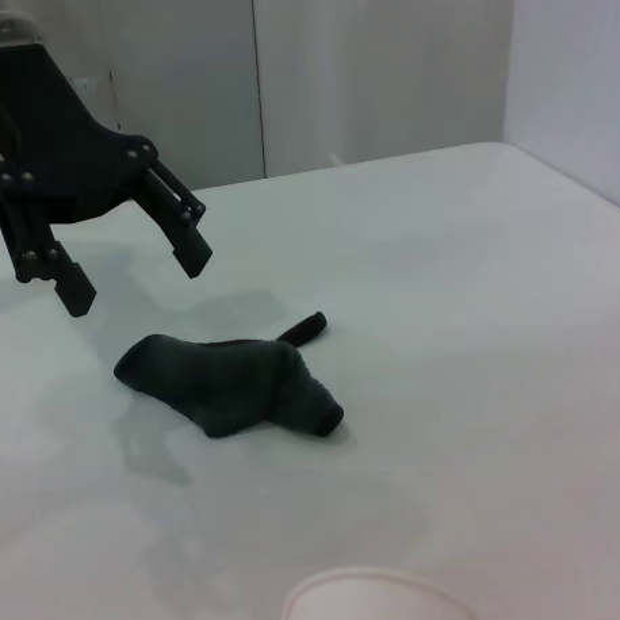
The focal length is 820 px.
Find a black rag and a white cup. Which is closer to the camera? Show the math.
Black rag: pixel (242, 382), depth ≈ 45.1 cm
White cup: pixel (343, 604), depth ≈ 35.2 cm
Depths: 35.2 < 45.1
Closer: white cup
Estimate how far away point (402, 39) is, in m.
1.11
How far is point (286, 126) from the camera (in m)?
1.61
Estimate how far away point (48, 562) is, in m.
0.39
